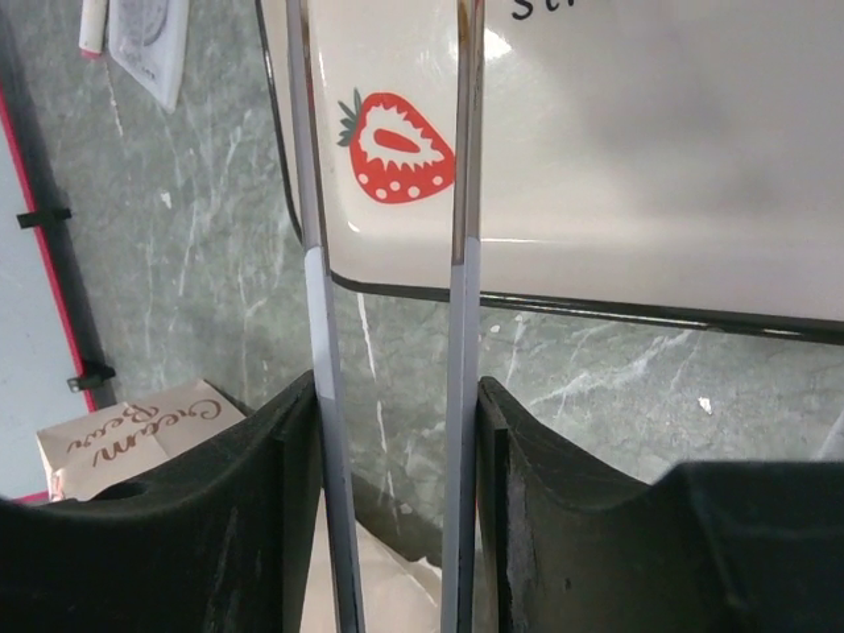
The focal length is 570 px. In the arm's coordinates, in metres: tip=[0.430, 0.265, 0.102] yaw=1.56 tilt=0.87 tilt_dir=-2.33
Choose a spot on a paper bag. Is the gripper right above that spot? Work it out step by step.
Paper bag: at (108, 445)
Spot straight below the gripper: (551, 313)
Error right in the picture ≈ -0.250 m
Error up in the picture ≈ -0.120 m
Picture right, in the arm's axes = (cos(yaw), sin(yaw)) = (cos(1.56), sin(1.56)) = (0.011, 1.000)
Picture up, in the arm's axes = (-sin(yaw), cos(yaw)) = (-1.000, 0.011)
Move = error right · picture right + error up · picture up = -0.250 · (0.011, 1.000) + (-0.120) · (-1.000, 0.011) = (0.117, -0.251) m
New position = tip + move = (0.430, 0.265) + (0.117, -0.251) = (0.547, 0.014) m
Length of the move = √(0.117² + (-0.251)²) = 0.277 m
Lined up (within 0.02 m)? 0.277 ≥ 0.02, so no
